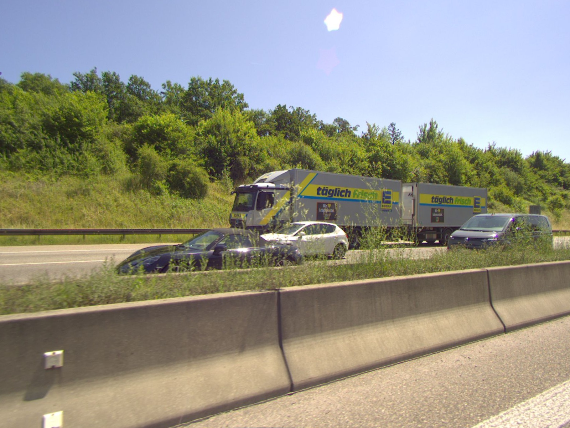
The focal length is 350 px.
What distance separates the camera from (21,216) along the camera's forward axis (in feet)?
63.2

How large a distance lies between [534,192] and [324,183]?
6738 centimetres

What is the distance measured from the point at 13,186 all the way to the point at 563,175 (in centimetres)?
9612

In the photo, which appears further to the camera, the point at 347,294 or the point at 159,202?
the point at 159,202

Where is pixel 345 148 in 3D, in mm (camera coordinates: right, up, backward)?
(6893, 7173, -40870)

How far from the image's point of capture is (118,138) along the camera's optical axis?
3003 centimetres

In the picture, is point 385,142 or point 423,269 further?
point 385,142

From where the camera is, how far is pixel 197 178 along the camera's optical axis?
1098 inches

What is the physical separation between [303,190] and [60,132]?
802 inches

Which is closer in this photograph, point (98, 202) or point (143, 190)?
point (98, 202)

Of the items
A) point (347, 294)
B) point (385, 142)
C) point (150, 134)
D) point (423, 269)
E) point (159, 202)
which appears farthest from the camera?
point (385, 142)

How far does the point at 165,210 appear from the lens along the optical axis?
24089 millimetres

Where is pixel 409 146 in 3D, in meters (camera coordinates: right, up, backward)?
(19.05, 10.02, -55.38)

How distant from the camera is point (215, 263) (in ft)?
13.6

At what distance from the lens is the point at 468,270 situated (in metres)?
4.94

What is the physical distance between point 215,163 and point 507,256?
97.7ft

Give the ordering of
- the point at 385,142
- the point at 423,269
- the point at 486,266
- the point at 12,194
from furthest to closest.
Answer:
1. the point at 385,142
2. the point at 12,194
3. the point at 486,266
4. the point at 423,269

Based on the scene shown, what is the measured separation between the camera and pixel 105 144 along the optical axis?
27.4 m

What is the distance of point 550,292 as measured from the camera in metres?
6.05

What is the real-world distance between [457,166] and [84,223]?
52.9m

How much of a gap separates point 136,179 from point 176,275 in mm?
25350

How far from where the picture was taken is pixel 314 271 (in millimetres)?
3804

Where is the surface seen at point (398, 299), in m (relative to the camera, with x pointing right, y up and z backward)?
(1.30, -0.94, -4.11)
